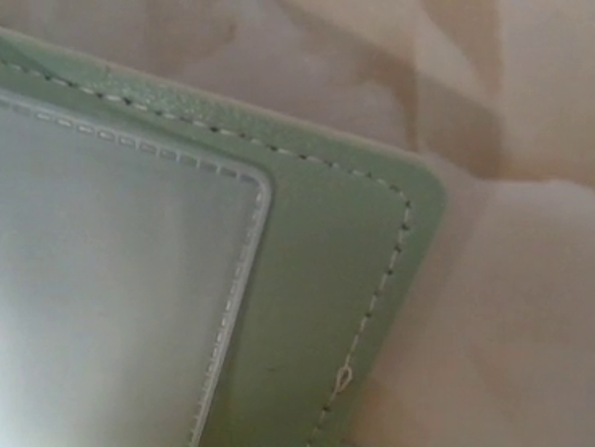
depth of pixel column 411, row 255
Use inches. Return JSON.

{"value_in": 3.1}

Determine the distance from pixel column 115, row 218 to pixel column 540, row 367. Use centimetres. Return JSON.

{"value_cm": 5.8}

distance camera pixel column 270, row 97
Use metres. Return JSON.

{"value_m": 0.081}

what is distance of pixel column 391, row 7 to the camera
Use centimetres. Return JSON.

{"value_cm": 7.6}

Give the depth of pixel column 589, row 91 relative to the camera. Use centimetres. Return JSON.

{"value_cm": 7.2}

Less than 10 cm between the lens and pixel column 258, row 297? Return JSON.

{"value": true}

